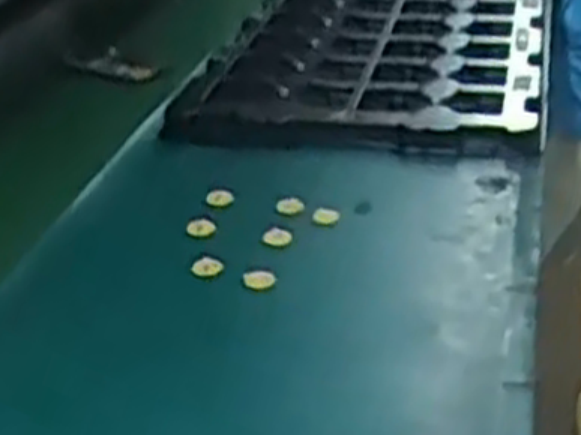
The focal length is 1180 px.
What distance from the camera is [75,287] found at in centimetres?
80.0

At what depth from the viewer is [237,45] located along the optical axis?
1270mm

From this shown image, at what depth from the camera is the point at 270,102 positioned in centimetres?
111.8

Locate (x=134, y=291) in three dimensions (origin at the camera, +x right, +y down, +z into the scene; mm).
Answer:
(-105, 50, 800)

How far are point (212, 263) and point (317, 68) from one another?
438 millimetres

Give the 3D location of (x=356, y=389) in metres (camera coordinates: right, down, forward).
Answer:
(0.039, 0.102, 0.694)

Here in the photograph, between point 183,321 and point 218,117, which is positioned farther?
point 218,117

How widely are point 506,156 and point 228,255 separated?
27.7cm

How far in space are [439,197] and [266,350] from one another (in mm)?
244

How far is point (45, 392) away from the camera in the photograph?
76.6cm

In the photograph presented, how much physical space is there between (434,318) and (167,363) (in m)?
0.177

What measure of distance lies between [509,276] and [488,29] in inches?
22.80

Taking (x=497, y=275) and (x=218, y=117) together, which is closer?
(x=497, y=275)

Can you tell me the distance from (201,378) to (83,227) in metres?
0.171

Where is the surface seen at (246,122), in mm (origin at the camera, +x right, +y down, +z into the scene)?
(-39, -85, 1058)

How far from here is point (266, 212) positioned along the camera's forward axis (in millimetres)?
898

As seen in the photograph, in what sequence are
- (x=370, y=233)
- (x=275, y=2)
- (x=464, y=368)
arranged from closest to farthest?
(x=464, y=368), (x=370, y=233), (x=275, y=2)

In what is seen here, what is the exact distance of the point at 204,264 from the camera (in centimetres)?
81.5

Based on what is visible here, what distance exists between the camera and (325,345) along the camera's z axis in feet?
2.457

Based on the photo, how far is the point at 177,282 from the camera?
2.644ft

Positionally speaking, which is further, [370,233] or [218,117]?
[218,117]

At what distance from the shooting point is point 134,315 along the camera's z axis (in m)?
0.787

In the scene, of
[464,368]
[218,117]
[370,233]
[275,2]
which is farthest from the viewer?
[275,2]
